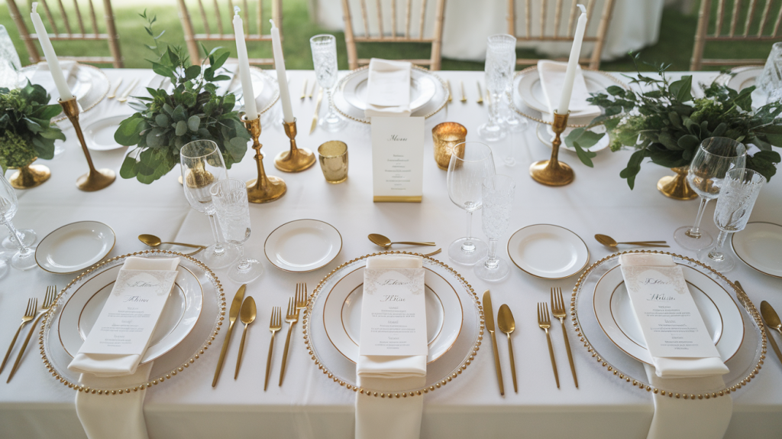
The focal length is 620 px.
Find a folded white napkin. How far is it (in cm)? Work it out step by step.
Pixel: (677, 362)
Edge pixels: (640, 254), (694, 375)
Apparent size = √((694 - 640)² + (375 - 254)²) = 133 px
Real size ≈ 20.7 cm
Depth = focal length × real size / apparent size = 620 × 20.7 / 133 = 96.5 cm
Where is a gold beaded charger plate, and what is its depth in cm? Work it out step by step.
Pixel: (632, 365)
Edge pixels: (570, 313), (764, 355)
Apparent size = √((764 - 570)² + (355 - 313)²) = 198 px
Real size ≈ 32.8 cm
Depth = focal length × real size / apparent size = 620 × 32.8 / 198 = 102.7 cm
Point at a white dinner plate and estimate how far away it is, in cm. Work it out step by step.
Pixel: (167, 322)
Edge pixels: (59, 318), (201, 307)
Apparent size = √((201 - 59)² + (318 - 307)²) = 142 px
Real size ≈ 25.0 cm
Depth = focal length × real size / apparent size = 620 × 25.0 / 142 = 109.2 cm
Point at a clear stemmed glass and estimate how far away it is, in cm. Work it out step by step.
Pixel: (201, 196)
Edge pixels: (196, 140), (221, 267)
Apparent size = √((221 - 196)² + (267 - 140)²) = 129 px
Real size ≈ 24.6 cm
Depth = focal length × real size / apparent size = 620 × 24.6 / 129 = 118.2 cm
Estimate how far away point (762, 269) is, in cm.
115.8
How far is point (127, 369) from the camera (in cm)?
97.7
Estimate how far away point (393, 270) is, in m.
1.130
